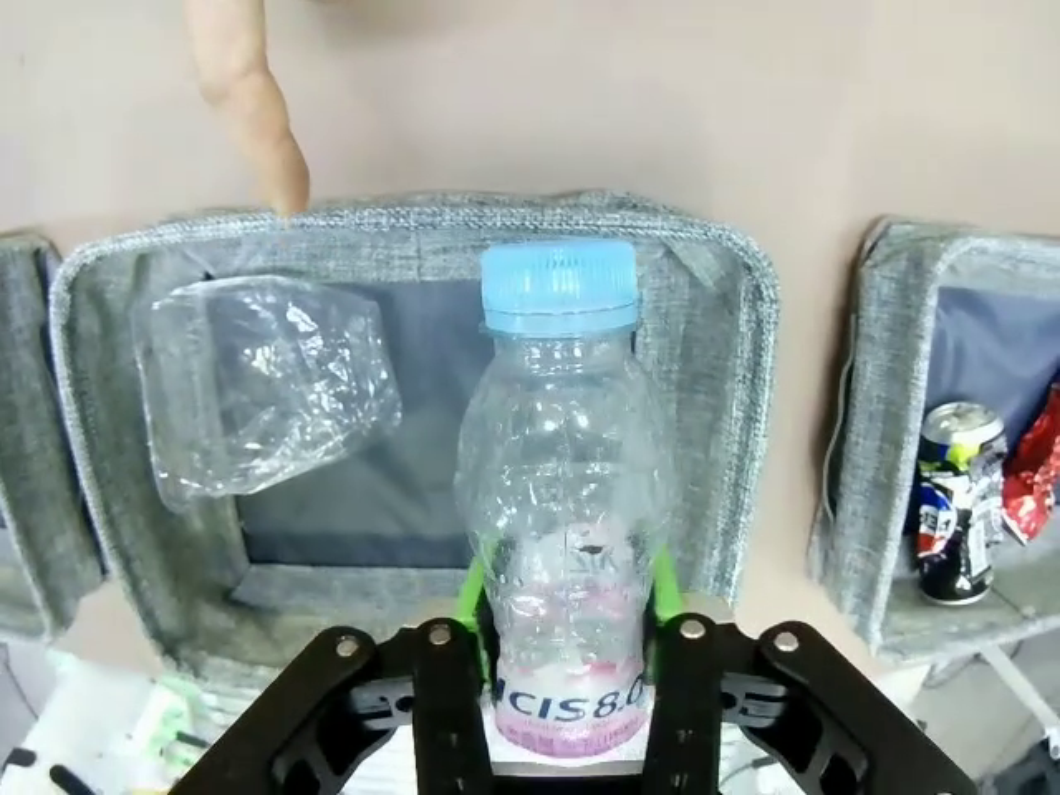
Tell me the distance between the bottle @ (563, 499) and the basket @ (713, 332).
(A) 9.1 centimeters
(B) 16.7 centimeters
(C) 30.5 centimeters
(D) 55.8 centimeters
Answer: (B) 16.7 centimeters
